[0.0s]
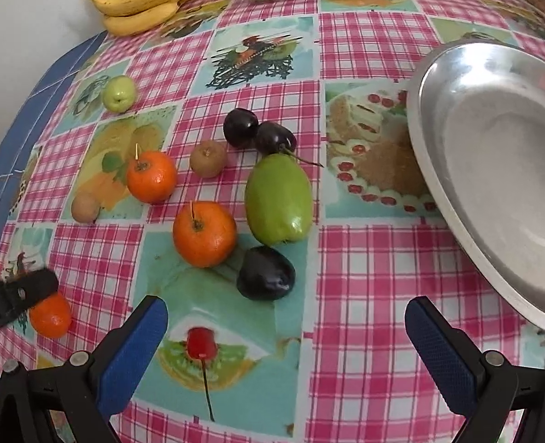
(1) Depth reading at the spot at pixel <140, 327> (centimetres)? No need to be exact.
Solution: 8 cm.
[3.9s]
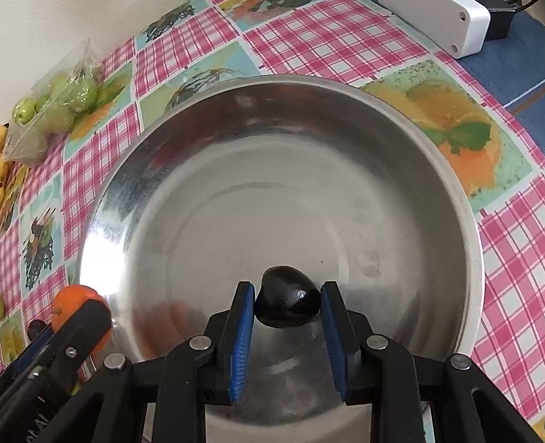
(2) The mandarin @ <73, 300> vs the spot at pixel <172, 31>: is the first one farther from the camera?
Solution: No.
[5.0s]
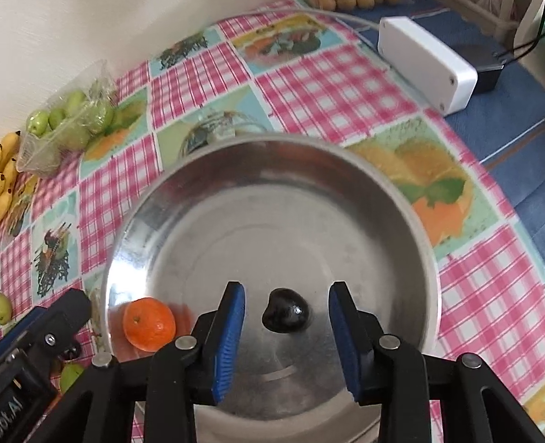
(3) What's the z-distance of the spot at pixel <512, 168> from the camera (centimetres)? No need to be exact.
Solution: 17 cm.
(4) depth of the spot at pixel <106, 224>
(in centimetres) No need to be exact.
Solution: 26 cm.
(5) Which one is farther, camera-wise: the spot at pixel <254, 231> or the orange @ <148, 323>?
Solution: The spot at pixel <254, 231>.
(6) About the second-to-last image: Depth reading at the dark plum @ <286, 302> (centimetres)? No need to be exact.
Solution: 12 cm.
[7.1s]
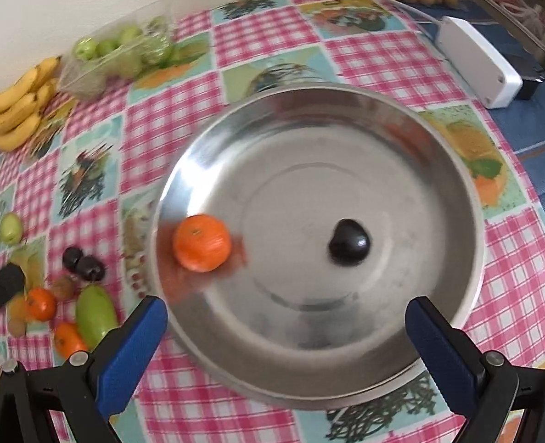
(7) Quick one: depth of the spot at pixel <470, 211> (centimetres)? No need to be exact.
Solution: 15 cm.
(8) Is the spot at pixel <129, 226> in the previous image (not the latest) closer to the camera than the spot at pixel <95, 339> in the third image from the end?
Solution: No.
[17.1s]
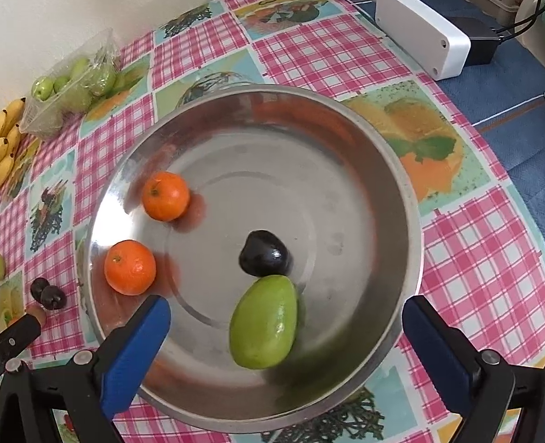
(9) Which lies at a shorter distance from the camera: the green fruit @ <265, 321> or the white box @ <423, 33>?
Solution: The green fruit.
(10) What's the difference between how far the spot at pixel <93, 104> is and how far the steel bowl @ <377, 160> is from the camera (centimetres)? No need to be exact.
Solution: 16 cm.
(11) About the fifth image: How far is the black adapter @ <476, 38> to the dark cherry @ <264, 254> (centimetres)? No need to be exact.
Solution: 27 cm.
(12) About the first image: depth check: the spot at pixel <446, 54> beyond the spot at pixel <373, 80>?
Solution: No.
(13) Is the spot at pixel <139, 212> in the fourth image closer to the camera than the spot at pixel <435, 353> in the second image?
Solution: No.
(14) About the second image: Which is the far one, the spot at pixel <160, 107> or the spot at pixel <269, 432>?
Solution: The spot at pixel <160, 107>.
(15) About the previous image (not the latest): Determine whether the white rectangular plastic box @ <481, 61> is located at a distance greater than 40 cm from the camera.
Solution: No.
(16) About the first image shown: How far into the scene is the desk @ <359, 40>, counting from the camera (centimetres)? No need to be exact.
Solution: 22 cm.
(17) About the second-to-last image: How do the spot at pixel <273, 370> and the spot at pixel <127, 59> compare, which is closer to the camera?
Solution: The spot at pixel <273, 370>.
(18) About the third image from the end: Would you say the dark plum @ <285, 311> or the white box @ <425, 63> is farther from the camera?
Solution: The white box.
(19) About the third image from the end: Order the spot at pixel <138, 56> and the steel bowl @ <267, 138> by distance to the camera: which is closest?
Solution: The steel bowl @ <267, 138>.
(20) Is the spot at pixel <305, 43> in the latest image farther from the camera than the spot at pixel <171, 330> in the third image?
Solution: Yes.
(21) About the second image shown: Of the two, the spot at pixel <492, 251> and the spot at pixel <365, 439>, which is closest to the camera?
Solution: The spot at pixel <365, 439>.
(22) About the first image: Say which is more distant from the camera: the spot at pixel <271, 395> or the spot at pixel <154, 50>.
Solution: The spot at pixel <154, 50>.
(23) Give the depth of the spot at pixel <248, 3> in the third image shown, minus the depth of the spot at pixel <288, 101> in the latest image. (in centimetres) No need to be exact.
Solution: 16 cm.
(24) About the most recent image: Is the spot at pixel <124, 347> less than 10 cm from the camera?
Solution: Yes.
